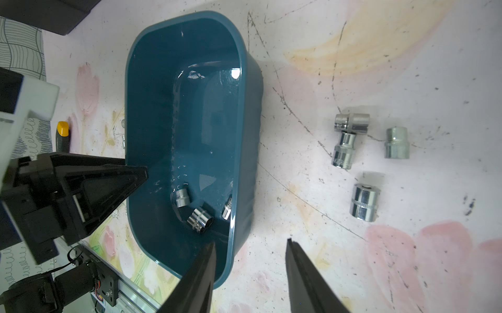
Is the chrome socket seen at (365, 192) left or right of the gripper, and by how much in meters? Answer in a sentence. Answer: My estimate is 0.096 meters to the right.
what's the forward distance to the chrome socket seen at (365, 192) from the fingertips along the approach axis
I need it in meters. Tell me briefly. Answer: 0.055 meters ahead.
